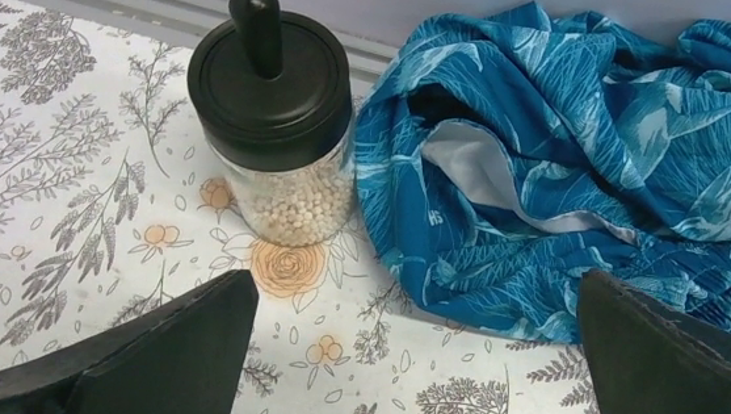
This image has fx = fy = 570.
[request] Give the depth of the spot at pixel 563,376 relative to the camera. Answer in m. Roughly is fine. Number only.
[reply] 0.28
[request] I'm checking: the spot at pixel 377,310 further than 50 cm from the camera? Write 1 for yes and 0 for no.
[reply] 0
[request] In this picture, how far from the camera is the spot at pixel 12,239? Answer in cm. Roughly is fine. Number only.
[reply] 31
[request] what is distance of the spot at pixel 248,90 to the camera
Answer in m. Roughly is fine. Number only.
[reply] 0.22
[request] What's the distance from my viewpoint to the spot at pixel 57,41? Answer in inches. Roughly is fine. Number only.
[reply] 14
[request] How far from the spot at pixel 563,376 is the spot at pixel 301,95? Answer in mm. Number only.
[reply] 190
